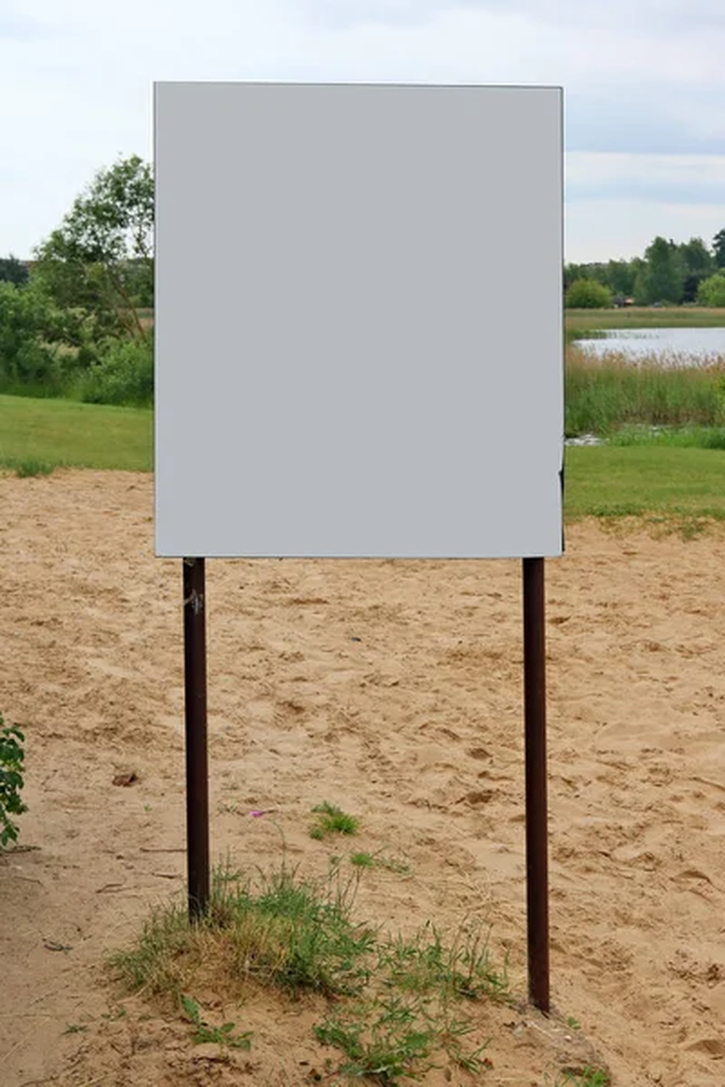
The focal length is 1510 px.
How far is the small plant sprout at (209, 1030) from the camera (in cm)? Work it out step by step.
Opposite edges: (180, 1004), (250, 1046)
Actual size ≈ 17.2 cm
Size in pixels = √((250 − 180)² + (1046 − 1004)²) = 82 px
Distance = focal length × actual size / size in pixels = 1510 × 17.2 / 82 = 316.7 cm
